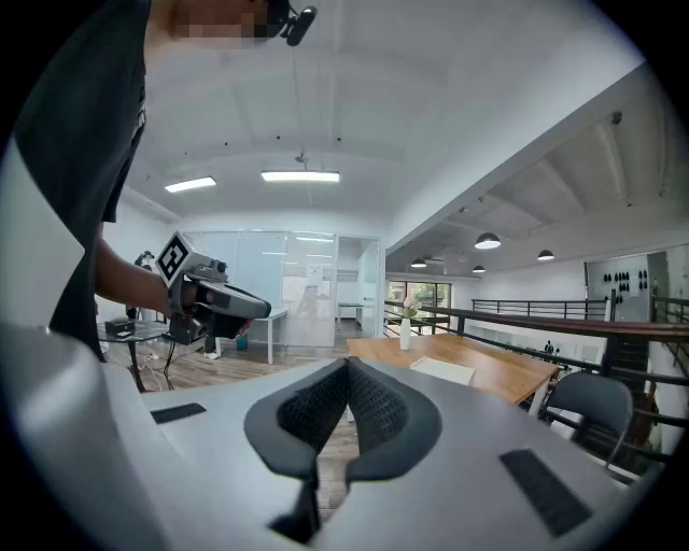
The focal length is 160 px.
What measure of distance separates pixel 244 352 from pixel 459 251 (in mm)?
8431

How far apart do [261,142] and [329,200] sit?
6.637 ft

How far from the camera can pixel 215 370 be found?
1.792m

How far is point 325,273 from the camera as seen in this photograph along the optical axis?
3.669 meters

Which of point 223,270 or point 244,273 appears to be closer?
point 223,270

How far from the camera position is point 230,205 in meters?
3.465

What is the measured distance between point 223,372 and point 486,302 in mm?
10162

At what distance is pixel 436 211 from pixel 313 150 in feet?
8.708

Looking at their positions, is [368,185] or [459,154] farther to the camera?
[368,185]

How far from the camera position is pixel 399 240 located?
325.0 cm

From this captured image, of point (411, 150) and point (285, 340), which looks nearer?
point (411, 150)

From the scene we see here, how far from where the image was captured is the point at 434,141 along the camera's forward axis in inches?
72.69

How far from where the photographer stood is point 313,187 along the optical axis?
3731 millimetres

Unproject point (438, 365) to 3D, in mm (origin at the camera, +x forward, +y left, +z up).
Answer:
(642, -417, -408)

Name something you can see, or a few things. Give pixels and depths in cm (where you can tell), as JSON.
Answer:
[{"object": "box", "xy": [444, 370], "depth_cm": 59.7}, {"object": "distant table", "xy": [489, 372]}]

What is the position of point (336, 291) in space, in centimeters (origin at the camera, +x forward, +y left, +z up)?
(366.2, 26.6, -32.0)

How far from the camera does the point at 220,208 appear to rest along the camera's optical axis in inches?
134.41

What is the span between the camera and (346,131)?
241.1 centimetres
